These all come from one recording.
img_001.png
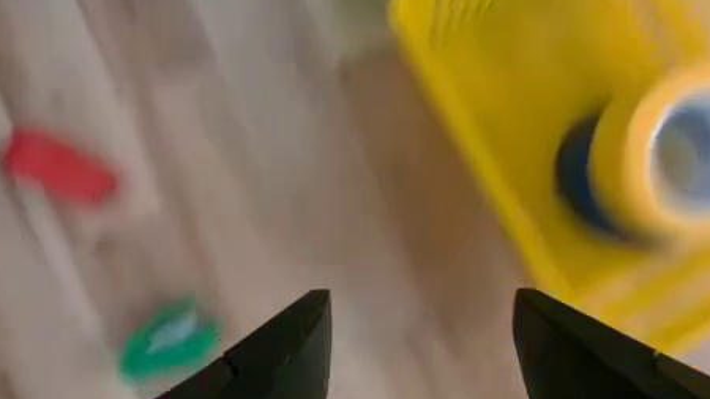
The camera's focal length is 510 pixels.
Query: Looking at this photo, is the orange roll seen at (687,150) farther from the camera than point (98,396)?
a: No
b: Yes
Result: a
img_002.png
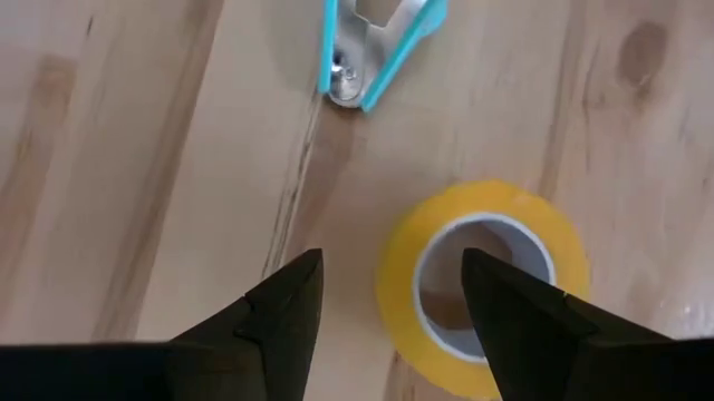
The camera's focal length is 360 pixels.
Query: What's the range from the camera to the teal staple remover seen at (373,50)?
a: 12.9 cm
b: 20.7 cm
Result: a
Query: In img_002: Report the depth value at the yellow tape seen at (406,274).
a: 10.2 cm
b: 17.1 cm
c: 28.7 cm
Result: a
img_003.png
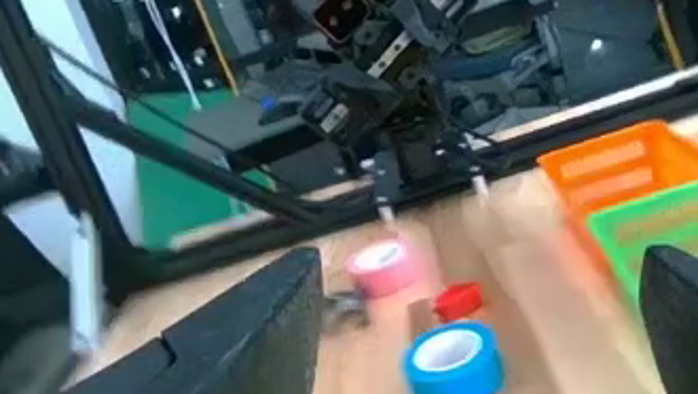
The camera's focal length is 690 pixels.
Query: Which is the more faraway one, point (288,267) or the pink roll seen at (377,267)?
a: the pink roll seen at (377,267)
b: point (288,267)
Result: a
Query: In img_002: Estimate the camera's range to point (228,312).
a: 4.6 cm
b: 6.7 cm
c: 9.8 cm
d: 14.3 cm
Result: b
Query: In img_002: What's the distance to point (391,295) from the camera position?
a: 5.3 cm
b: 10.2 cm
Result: b
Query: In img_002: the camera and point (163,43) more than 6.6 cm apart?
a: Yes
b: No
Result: a
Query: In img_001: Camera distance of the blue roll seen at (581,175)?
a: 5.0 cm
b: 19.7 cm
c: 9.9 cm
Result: b
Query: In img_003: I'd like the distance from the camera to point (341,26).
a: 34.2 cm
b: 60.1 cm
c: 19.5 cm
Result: b
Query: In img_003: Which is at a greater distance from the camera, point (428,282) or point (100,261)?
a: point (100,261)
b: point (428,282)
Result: a
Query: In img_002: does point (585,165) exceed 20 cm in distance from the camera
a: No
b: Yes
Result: a
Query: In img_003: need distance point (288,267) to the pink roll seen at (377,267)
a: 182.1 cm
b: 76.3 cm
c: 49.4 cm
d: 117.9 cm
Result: c
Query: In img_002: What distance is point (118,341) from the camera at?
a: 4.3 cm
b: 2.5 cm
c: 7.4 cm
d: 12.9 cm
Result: d
